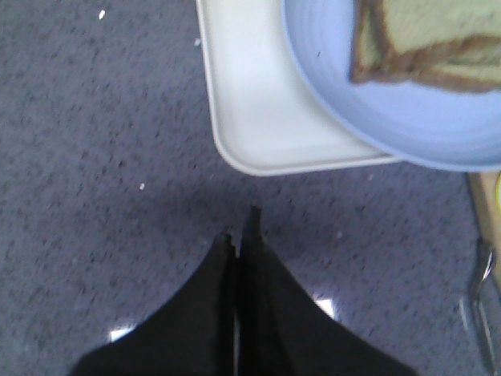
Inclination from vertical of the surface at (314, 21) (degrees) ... 71
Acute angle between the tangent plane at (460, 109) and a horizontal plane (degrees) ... 4
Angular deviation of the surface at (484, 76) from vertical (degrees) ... 43
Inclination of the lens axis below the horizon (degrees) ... 82
